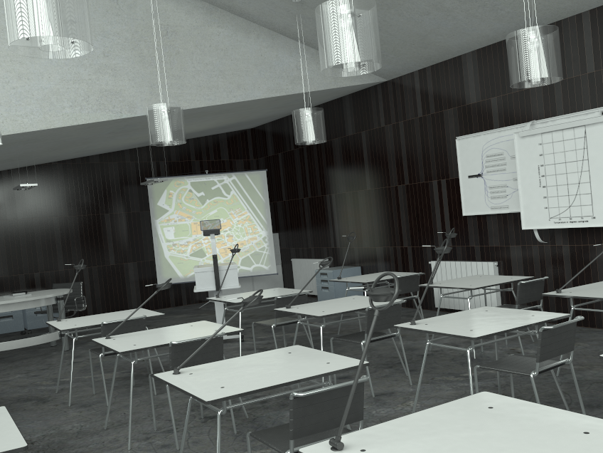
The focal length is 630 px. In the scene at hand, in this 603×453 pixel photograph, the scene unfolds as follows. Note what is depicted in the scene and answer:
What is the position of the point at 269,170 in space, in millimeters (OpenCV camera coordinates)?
(-601, -1057, 11954)

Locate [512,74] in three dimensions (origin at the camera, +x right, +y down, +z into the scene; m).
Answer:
(1.53, -1.10, 4.61)

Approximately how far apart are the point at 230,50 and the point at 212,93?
2.06 ft

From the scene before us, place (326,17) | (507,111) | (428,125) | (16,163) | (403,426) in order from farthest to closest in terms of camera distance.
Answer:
1. (16,163)
2. (428,125)
3. (507,111)
4. (326,17)
5. (403,426)

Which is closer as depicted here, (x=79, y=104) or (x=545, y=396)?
(x=545, y=396)

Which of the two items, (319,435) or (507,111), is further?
(507,111)

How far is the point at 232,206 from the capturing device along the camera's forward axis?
420 inches

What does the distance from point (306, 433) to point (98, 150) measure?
27.4 ft

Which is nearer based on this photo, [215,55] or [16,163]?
[215,55]

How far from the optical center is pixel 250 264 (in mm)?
10688

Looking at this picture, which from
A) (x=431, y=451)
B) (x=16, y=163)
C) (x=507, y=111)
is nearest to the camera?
(x=431, y=451)

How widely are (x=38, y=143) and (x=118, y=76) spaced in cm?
142

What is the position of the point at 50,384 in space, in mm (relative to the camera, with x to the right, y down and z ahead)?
(-2429, 1533, 6061)

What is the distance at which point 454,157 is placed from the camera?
26.5ft

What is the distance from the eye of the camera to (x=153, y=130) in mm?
6039

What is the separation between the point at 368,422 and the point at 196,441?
116 centimetres

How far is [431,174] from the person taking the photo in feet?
27.7

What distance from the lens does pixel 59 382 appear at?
18.7 feet

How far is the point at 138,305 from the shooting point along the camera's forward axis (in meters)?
11.0

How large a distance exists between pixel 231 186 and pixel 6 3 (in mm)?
7992

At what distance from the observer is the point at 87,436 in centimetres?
443

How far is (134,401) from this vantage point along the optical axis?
17.2 ft

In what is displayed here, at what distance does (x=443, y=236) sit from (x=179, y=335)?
189 inches
